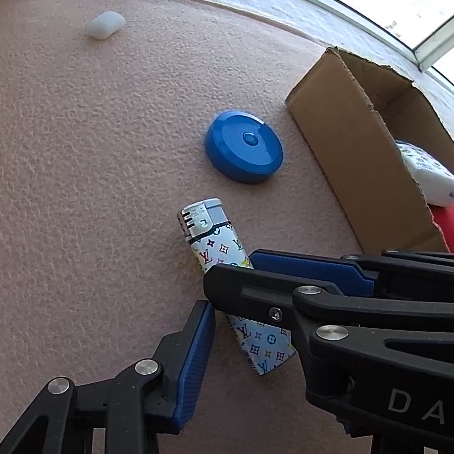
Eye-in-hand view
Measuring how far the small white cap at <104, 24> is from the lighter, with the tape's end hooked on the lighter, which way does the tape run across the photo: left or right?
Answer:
left
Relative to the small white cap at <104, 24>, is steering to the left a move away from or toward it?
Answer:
toward
